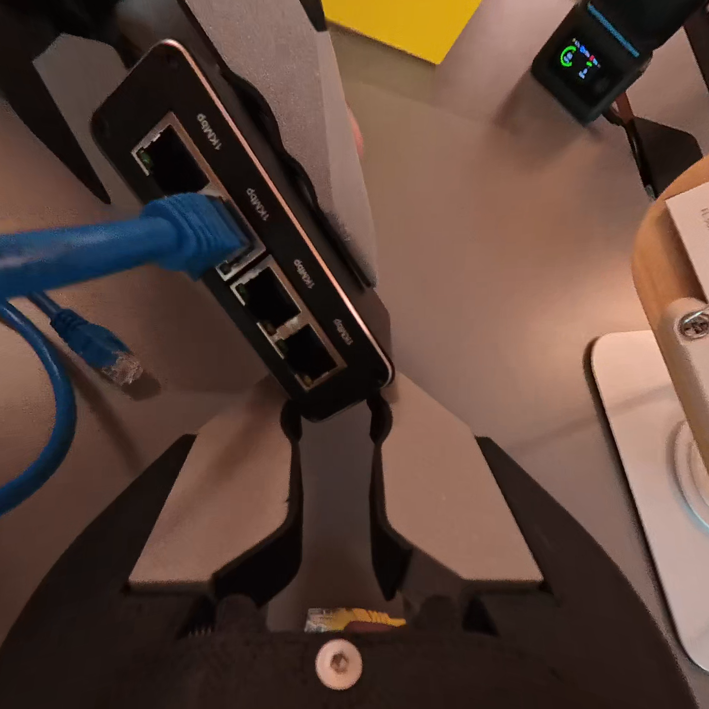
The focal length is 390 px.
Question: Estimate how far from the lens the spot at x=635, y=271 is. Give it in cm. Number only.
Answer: 21.5

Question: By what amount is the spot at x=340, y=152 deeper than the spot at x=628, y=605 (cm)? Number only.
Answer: 5.7

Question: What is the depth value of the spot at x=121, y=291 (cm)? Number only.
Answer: 18.6

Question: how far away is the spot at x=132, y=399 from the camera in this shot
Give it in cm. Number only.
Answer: 17.1

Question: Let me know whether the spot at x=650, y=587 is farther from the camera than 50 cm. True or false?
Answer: false

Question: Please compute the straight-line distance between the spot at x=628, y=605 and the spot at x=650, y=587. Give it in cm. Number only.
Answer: 25.7

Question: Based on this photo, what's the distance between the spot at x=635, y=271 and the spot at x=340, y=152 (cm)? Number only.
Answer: 17.9

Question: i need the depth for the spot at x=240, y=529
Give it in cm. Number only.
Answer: 6.7

